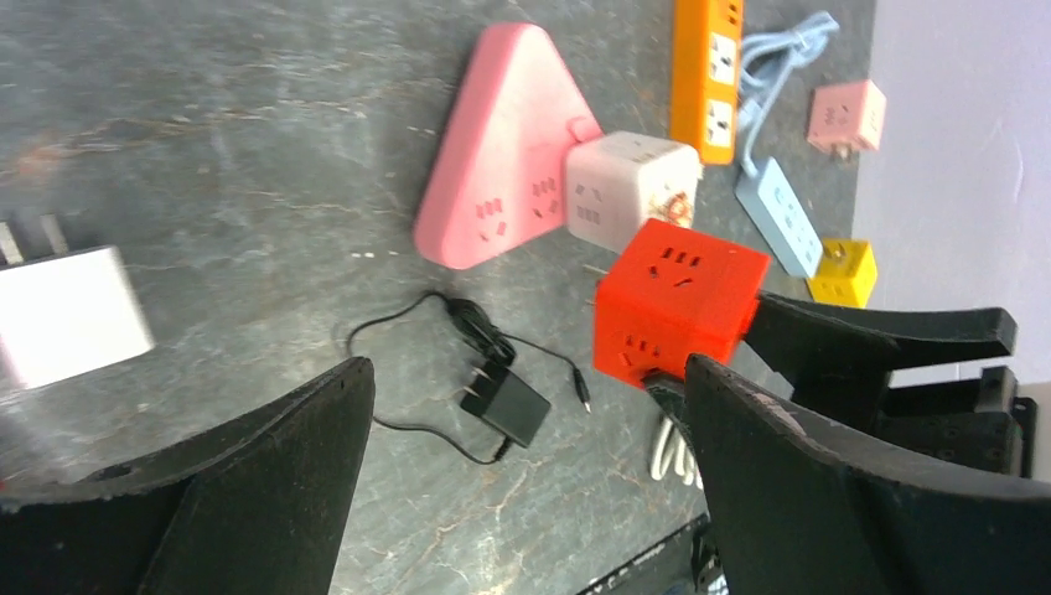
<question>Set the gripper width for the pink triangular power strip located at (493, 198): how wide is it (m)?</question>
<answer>0.074 metres</answer>
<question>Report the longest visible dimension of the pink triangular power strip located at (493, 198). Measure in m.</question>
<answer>0.125 metres</answer>
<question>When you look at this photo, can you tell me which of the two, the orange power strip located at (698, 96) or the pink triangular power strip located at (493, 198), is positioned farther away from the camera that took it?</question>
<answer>the orange power strip</answer>
